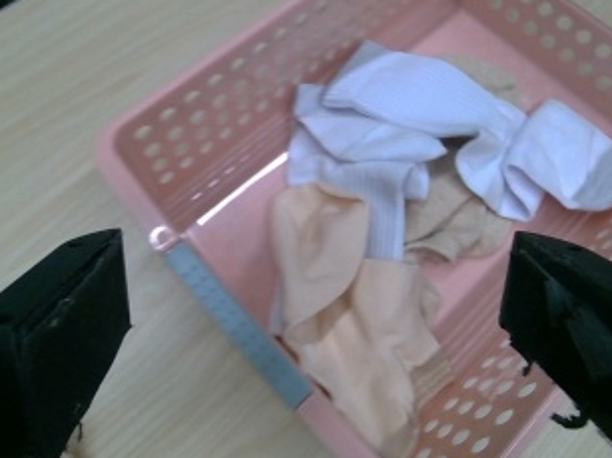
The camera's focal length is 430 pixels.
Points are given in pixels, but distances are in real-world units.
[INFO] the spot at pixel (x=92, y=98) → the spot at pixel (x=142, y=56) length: 5 centimetres
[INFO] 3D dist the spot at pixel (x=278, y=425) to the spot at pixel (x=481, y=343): 12 centimetres
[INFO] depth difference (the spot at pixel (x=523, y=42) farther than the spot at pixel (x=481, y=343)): 6 centimetres
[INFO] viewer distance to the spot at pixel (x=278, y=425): 23 centimetres
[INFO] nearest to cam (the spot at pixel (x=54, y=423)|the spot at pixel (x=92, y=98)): the spot at pixel (x=54, y=423)
